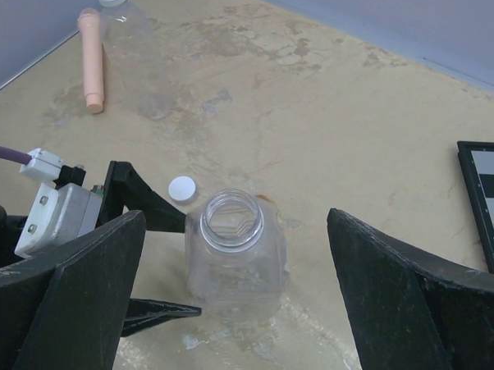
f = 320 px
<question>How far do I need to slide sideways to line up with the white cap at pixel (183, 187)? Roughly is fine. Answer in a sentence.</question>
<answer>For the fingers to line up with the white cap at pixel (183, 187), the hand should shift 8 cm to the left.</answer>
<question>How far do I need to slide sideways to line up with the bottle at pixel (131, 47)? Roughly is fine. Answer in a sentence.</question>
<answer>For the fingers to line up with the bottle at pixel (131, 47), the hand should shift 14 cm to the left.</answer>
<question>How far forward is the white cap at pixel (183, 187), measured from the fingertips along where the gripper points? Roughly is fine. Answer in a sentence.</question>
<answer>Along the tool axis, the white cap at pixel (183, 187) sits beyond the tool tip by 20 cm.</answer>
